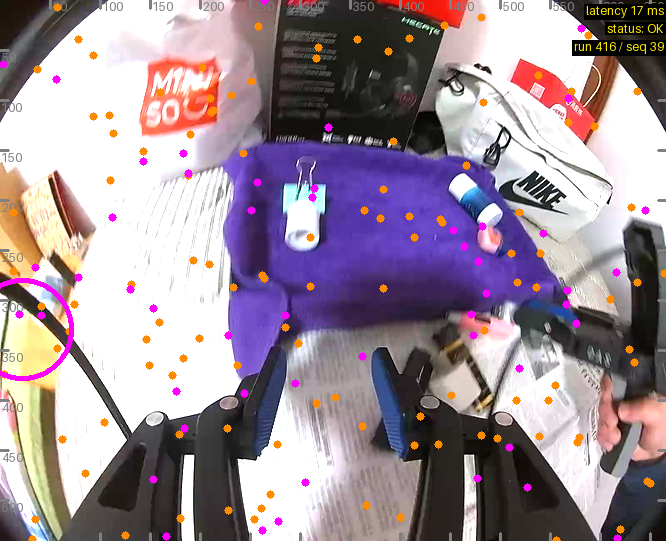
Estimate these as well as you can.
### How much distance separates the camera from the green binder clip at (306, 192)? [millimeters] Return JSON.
{"estimate_mm": 238}

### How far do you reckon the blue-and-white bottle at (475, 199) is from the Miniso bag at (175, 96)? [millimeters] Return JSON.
{"estimate_mm": 357}

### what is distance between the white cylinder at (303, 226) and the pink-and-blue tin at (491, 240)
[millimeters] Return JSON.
{"estimate_mm": 211}

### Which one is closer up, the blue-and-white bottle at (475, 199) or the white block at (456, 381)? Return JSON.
{"estimate": "white block"}

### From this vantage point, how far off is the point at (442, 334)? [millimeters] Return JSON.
{"estimate_mm": 189}

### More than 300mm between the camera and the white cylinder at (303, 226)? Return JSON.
{"estimate": false}

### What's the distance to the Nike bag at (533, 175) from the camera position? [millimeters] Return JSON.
{"estimate_mm": 263}

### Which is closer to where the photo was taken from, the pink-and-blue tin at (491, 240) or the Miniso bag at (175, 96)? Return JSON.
{"estimate": "Miniso bag"}

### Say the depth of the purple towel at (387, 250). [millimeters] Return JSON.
{"estimate_mm": 234}

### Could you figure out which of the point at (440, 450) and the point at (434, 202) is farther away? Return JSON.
{"estimate": "point at (434, 202)"}

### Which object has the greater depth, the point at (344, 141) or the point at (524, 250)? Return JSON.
{"estimate": "point at (344, 141)"}

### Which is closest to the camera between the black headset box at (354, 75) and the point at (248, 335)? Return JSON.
{"estimate": "point at (248, 335)"}

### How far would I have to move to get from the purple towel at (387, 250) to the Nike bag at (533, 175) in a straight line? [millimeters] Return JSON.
{"estimate_mm": 288}

